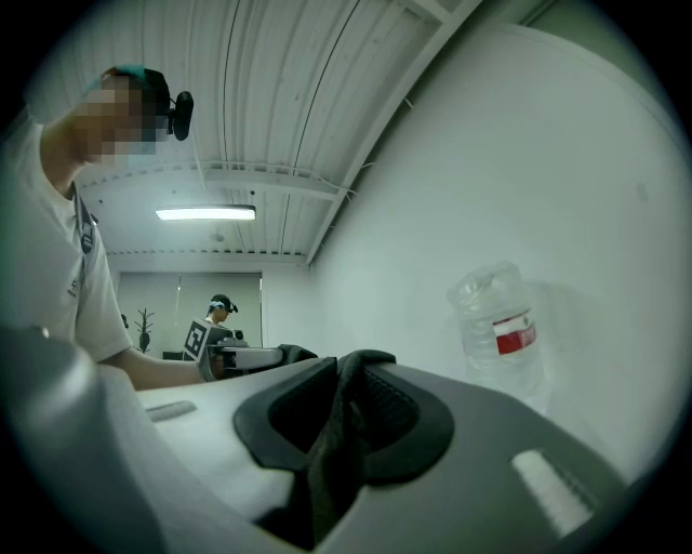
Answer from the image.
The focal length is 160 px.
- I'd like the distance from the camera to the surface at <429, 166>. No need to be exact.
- 85 centimetres
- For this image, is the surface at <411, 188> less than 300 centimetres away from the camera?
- Yes
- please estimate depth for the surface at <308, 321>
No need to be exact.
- 303 centimetres
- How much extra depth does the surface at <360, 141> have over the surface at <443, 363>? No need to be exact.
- 48 centimetres
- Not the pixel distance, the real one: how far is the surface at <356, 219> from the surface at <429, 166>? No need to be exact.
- 102 centimetres
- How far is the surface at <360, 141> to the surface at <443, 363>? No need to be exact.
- 184 centimetres
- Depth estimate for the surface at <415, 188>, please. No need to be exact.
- 98 centimetres
